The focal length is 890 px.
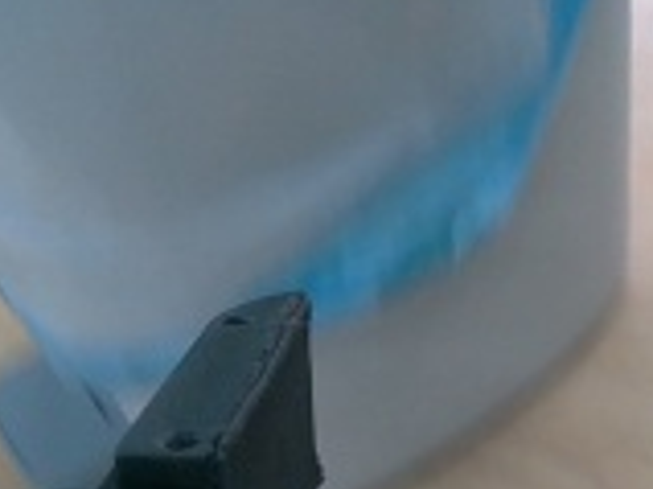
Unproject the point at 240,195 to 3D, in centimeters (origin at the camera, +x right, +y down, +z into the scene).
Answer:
(-1.6, -0.9, 17.9)

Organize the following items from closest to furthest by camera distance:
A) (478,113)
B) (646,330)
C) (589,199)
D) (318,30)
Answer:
1. (318,30)
2. (478,113)
3. (589,199)
4. (646,330)

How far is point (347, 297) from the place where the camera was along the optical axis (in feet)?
0.635

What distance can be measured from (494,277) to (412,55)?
0.080 meters

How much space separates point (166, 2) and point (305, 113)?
0.035m

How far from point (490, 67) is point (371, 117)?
0.092 feet

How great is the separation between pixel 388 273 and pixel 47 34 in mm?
81

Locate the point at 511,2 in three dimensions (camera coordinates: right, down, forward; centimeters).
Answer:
(3.7, -4.8, 17.8)

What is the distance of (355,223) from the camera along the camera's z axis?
0.629ft

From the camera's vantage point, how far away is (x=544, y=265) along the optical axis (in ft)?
0.804

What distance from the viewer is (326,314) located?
0.643 feet

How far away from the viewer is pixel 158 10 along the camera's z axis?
14.9 cm

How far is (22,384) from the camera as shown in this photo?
0.965 feet

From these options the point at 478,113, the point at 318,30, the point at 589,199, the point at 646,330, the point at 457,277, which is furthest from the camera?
the point at 646,330

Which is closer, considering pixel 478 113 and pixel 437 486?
pixel 478 113

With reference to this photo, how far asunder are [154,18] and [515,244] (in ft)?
0.389

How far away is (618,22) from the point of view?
230 mm

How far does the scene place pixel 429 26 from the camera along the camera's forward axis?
0.172m

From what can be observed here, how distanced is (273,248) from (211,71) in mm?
43

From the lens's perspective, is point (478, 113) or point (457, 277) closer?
point (478, 113)

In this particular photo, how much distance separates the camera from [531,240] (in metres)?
0.236

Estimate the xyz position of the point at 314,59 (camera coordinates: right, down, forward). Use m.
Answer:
(-0.001, -0.033, 0.166)

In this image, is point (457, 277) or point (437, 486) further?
point (437, 486)
